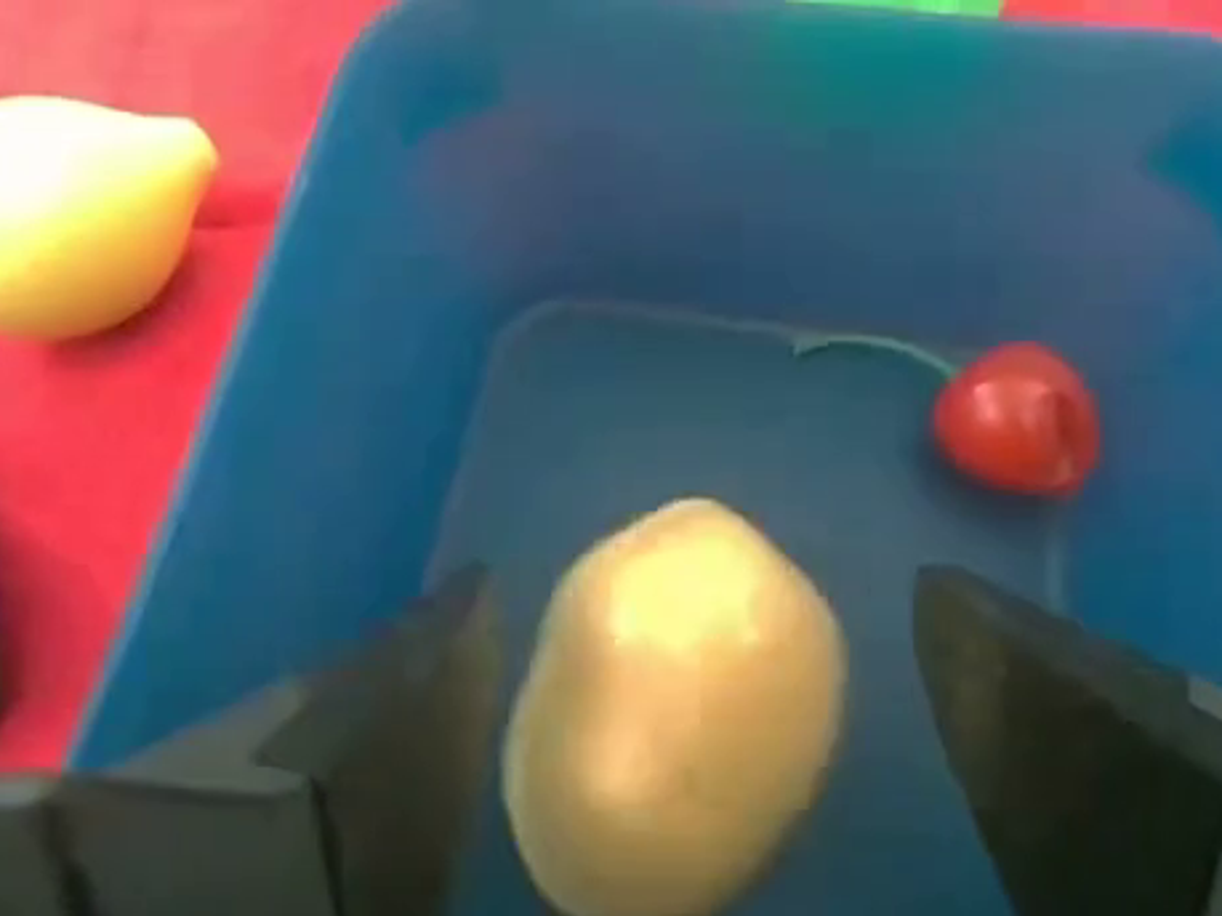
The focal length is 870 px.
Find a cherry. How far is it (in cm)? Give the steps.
Pixel: (1015, 422)
Edges: (1014, 344), (1014, 493)
Span in pixels = 493 - 344 = 149 px
True span ≈ 2.5 cm
Depth = focal length * true span / span in pixels = 870 * 2.5 / 149 = 14.6 cm
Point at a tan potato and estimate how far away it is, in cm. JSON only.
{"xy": [672, 706], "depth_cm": 10.5}
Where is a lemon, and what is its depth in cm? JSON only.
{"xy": [43, 217], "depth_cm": 15.5}
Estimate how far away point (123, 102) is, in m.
0.205
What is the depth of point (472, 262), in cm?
15.6
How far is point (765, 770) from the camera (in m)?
0.109
